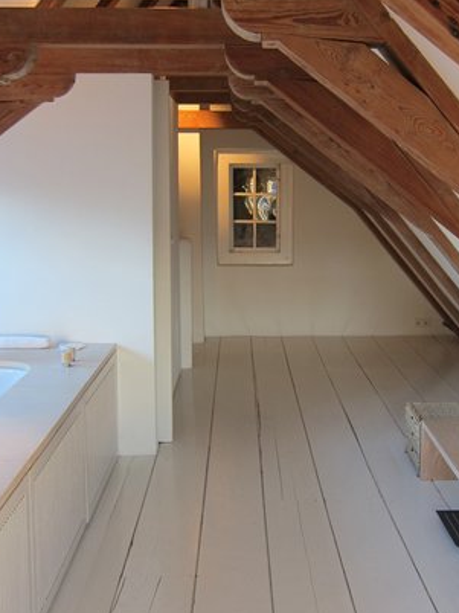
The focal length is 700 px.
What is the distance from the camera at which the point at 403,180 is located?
307cm

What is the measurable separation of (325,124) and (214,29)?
2.05 ft

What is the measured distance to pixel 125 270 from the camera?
3.94 metres

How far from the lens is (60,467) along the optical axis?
2.74 m

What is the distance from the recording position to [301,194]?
24.4 feet

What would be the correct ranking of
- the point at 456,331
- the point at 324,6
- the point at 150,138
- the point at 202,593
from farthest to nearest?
the point at 456,331
the point at 150,138
the point at 202,593
the point at 324,6

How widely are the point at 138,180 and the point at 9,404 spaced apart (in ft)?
5.01

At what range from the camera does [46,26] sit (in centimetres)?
286

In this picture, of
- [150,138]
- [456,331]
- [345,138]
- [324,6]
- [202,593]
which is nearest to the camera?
[324,6]

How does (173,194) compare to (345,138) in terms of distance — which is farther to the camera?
(173,194)

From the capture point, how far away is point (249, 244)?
7618mm

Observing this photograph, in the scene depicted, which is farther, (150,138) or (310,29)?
(150,138)

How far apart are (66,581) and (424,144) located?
6.84 feet

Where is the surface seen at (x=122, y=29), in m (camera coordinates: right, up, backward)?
(-0.43, 1.13, -2.88)

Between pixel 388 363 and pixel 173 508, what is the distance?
3430mm

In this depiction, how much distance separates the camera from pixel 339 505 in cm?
339

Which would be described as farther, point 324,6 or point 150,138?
point 150,138

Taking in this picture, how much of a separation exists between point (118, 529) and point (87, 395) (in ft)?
2.01

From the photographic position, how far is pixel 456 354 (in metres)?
6.69

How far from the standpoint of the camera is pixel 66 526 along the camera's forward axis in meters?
2.82

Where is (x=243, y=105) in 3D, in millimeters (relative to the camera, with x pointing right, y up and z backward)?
(105, 1512, -5295)

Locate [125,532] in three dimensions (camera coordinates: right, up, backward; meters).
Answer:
(-0.45, -1.00, -3.15)

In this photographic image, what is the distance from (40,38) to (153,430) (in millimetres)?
2192
